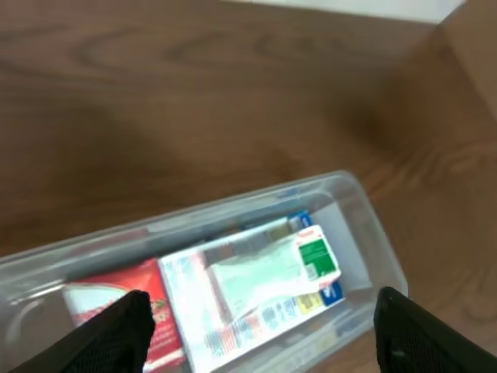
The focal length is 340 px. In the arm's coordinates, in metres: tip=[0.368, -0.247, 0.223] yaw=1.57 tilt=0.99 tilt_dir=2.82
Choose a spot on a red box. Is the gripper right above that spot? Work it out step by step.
Red box: at (146, 280)
Going straight down, the gripper lands at: (131, 336)
Gap right in the image ≈ 0.000 m
Gap up in the image ≈ 0.040 m
Image right, in the arm's axes = (cos(yaw), sin(yaw)) = (cos(1.57), sin(1.57)) = (0.001, 1.000)
Image up, in the arm's axes = (-sin(yaw), cos(yaw)) = (-1.000, 0.001)
Move = gap right × image right + gap up × image up = 0.000 × (0.001, 1.000) + 0.040 × (-1.000, 0.001) = (-0.040, 0.000) m
Goal = tip + move = (0.368, -0.247) + (-0.040, 0.000) = (0.328, -0.247) m
Distance to move = √((-0.040)² + 0.000²) = 0.040 m
Lined up (within 0.02 m)? 0.040 ≥ 0.02, so no
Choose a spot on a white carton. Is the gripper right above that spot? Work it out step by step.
White carton: at (253, 280)
Going straight down, the gripper lands at: (131, 336)
Gap right in the image ≈ 0.085 m
Gap up in the image ≈ 0.045 m
Image right, in the arm's axes = (cos(yaw), sin(yaw)) = (cos(1.57), sin(1.57)) = (0.001, 1.000)
Image up, in the arm's axes = (-sin(yaw), cos(yaw)) = (-1.000, 0.001)
Move = gap right × image right + gap up × image up = 0.085 × (0.001, 1.000) + 0.045 × (-1.000, 0.001) = (-0.045, 0.085) m
Goal = tip + move = (0.368, -0.247) + (-0.045, 0.085) = (0.323, -0.162) m
Distance to move = √((-0.045)² + 0.085²) = 0.096 m
Lined up (within 0.02 m)? 0.096 ≥ 0.02, so no
